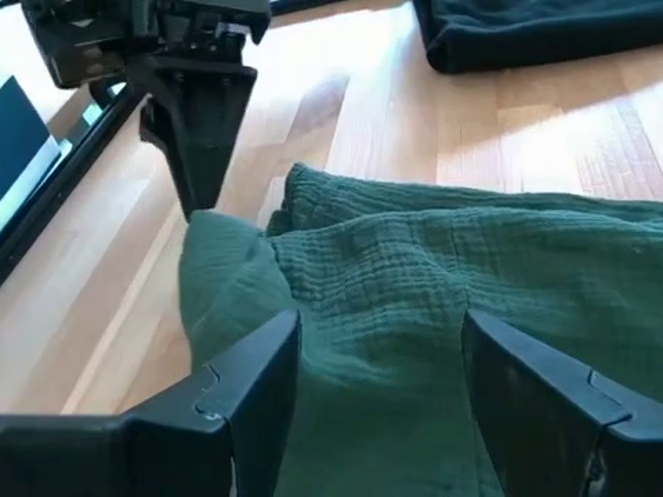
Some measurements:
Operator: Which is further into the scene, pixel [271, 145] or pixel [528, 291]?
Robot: Pixel [271, 145]
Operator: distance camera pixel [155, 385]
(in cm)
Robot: Approx. 28.0 cm
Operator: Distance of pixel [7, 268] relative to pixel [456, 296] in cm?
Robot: Approx. 40.5 cm
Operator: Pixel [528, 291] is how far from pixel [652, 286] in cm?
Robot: Approx. 5.6 cm
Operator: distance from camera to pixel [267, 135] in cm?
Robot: Approx. 43.5 cm
